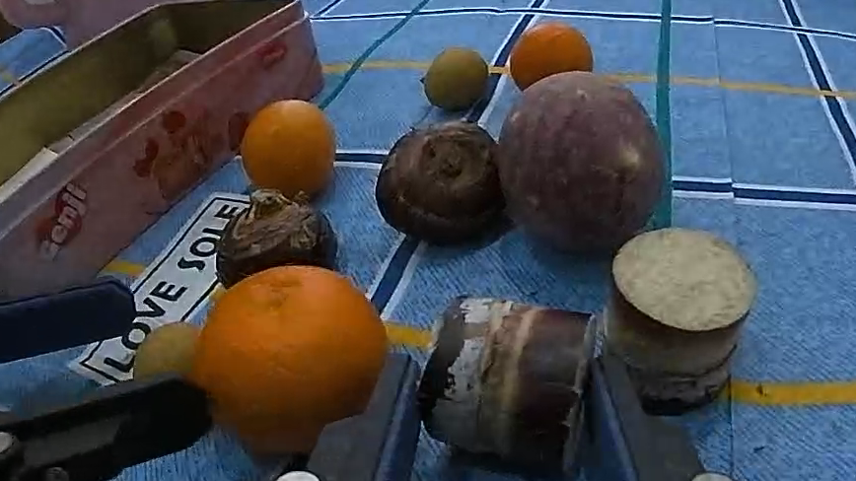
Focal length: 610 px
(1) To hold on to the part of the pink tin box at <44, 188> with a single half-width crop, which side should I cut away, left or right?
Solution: right
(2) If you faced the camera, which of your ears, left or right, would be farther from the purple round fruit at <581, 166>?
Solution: right
